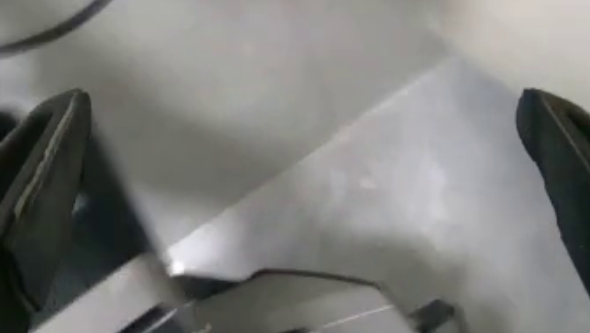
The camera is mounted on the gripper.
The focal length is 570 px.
Estimate depth: point <128, 153>.
A: 815 millimetres
B: 415 millimetres
A: 815 millimetres
distance from point <123, 160> to point <214, 42>?
A: 24 millimetres
B: 106 millimetres
C: 225 millimetres
D: 50 millimetres
C: 225 millimetres
Say whether point <298, 104> is located less than 600 millimetres from the camera that shot this.
A: Yes
B: No
B: No
What's nearer the camera in this picture, point <203, 67> or point <0, 58>?
A: point <0, 58>
B: point <203, 67>
A: point <0, 58>
What's the camera depth reading for point <403, 323>?
A: 436 millimetres
B: 640 millimetres
B: 640 millimetres
how far point <298, 104> from point <0, 58>
A: 1536 millimetres
B: 829 millimetres
C: 448 millimetres
D: 242 millimetres
C: 448 millimetres
Say the depth of point <123, 160>.
A: 824 millimetres
B: 1160 millimetres
A: 824 millimetres
